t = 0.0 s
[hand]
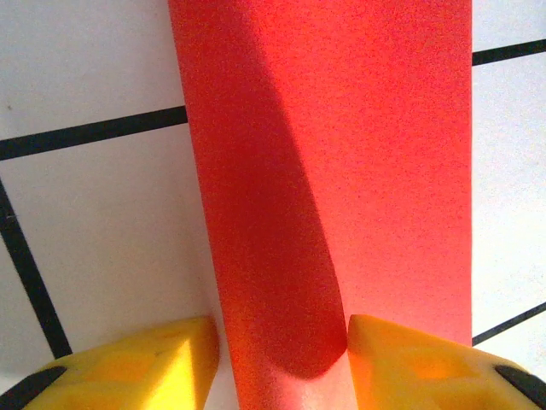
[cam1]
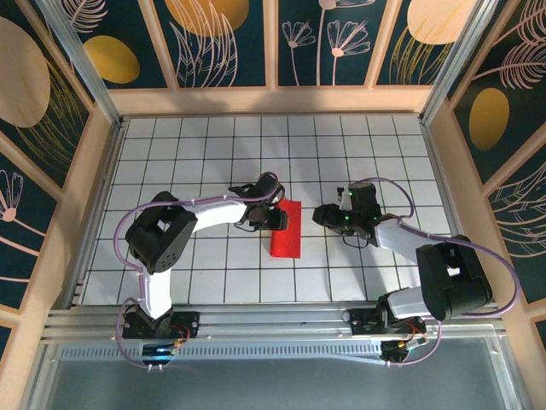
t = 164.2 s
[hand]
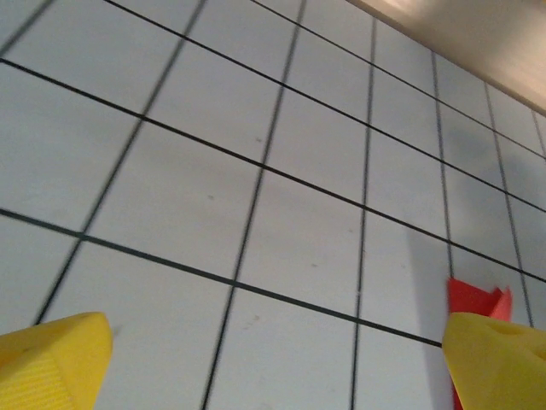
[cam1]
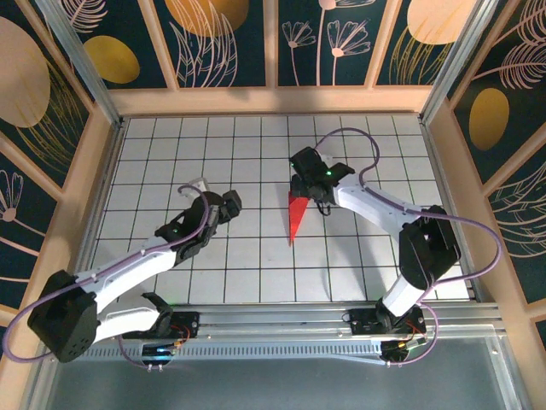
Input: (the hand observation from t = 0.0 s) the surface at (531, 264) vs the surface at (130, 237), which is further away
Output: The surface at (531, 264).
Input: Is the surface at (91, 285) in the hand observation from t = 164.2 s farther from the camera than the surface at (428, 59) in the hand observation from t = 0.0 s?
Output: Yes.
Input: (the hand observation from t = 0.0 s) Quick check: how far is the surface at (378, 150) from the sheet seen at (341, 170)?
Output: 1.4 centimeters.
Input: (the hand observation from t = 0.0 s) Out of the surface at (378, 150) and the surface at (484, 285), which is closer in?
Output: The surface at (378, 150).
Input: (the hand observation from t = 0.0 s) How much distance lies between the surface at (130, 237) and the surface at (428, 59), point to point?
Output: 9.4 centimeters.
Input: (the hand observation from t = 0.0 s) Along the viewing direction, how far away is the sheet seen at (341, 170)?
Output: 9.0 centimeters.
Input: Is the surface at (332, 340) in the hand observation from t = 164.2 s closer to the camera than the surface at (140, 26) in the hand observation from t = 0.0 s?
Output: No.
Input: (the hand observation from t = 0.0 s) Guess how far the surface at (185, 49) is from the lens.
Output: 7.3 centimeters.
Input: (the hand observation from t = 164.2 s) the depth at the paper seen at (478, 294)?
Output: 31.0 centimeters.
